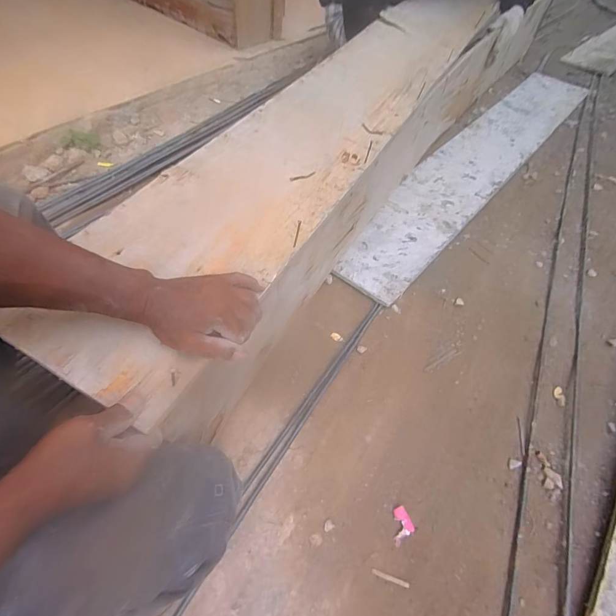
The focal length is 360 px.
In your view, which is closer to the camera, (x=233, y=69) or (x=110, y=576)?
(x=110, y=576)

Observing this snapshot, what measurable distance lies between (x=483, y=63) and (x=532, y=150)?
1.188ft

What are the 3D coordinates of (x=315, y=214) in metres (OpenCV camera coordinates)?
(0.010, -0.141, 0.538)

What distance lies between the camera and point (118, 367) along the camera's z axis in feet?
1.166

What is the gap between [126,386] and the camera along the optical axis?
0.348 m

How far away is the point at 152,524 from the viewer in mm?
323

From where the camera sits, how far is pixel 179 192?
1.686 ft

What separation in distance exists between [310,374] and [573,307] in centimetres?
68.4

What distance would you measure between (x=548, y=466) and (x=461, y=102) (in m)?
1.139

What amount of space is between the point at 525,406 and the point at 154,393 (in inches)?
26.87

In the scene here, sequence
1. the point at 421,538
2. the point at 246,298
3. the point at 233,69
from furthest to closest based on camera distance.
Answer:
the point at 233,69 → the point at 421,538 → the point at 246,298

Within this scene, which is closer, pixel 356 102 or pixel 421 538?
pixel 421 538

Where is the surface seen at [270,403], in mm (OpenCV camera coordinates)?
(-70, 175, 645)

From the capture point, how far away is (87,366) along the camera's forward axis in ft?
1.146

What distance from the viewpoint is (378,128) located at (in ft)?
2.316

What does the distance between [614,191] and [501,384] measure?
95.1 cm

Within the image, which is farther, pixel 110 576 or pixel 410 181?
pixel 410 181

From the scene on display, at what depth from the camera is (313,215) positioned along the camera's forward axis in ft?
1.762

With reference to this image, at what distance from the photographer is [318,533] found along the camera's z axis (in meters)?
0.530

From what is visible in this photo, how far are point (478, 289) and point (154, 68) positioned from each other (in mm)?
1664

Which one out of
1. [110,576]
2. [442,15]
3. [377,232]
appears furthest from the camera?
[442,15]

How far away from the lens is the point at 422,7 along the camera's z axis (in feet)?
3.568

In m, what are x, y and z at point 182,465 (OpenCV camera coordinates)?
(-0.134, 0.168, 0.371)
